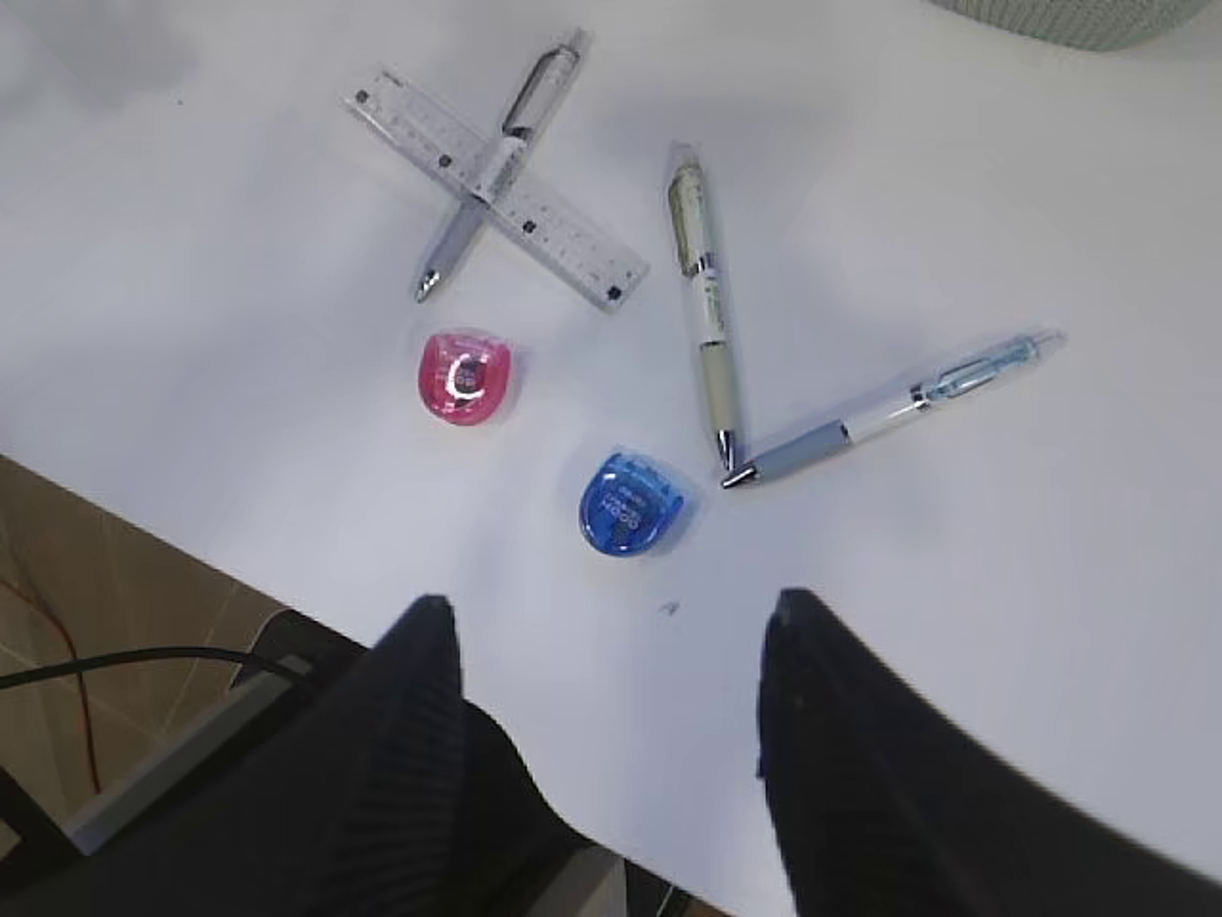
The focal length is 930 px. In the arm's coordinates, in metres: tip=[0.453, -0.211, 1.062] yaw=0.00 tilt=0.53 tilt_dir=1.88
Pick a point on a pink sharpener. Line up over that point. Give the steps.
Pink sharpener: at (464, 363)
Spot straight below the gripper: (709, 532)
Gap right in the picture ≈ -0.104 m
Gap up in the picture ≈ 0.073 m
Picture right, in the arm's axes = (cos(yaw), sin(yaw)) = (cos(0.00), sin(0.00)) = (1.000, 0.000)
Picture up, in the arm's axes = (-sin(yaw), cos(yaw)) = (0.000, 1.000)
Move = gap right × picture right + gap up × picture up = -0.104 × (1.000, 0.000) + 0.073 × (0.000, 1.000) = (-0.104, 0.073) m
Goal = tip + move = (0.453, -0.211) + (-0.104, 0.073) = (0.349, -0.138) m
Distance to move = √((-0.104)² + 0.073²) = 0.127 m
Lined up already (within 0.02 m)? 0.127 ≥ 0.02, so no
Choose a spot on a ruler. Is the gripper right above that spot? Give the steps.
Ruler: at (413, 123)
Spot straight below the gripper: (709, 532)
Gap right in the picture ≈ -0.135 m
Gap up in the picture ≈ 0.189 m
Picture right, in the arm's axes = (cos(yaw), sin(yaw)) = (cos(0.00), sin(0.00)) = (1.000, 0.000)
Picture up, in the arm's axes = (-sin(yaw), cos(yaw)) = (0.000, 1.000)
Move = gap right × picture right + gap up × picture up = -0.135 × (1.000, 0.000) + 0.189 × (0.000, 1.000) = (-0.135, 0.189) m
Goal = tip + move = (0.453, -0.211) + (-0.135, 0.189) = (0.318, -0.022) m
Distance to move = √((-0.135)² + 0.189²) = 0.232 m
Lined up (within 0.02 m)? 0.232 ≥ 0.02, so no
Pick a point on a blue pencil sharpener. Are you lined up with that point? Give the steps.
Blue pencil sharpener: at (631, 501)
Spot straight below the gripper: (709, 532)
Gap right in the picture ≈ -0.031 m
Gap up in the picture ≈ 0.014 m
Picture right, in the arm's axes = (cos(yaw), sin(yaw)) = (cos(0.00), sin(0.00)) = (1.000, 0.000)
Picture up, in the arm's axes = (-sin(yaw), cos(yaw)) = (0.000, 1.000)
Move = gap right × picture right + gap up × picture up = -0.031 × (1.000, 0.000) + 0.014 × (0.000, 1.000) = (-0.031, 0.014) m
Goal = tip + move = (0.453, -0.211) + (-0.031, 0.014) = (0.422, -0.197) m
Distance to move = √((-0.031)² + 0.014²) = 0.034 m
Lined up (within 0.02 m)? 0.034 ≥ 0.02, so no
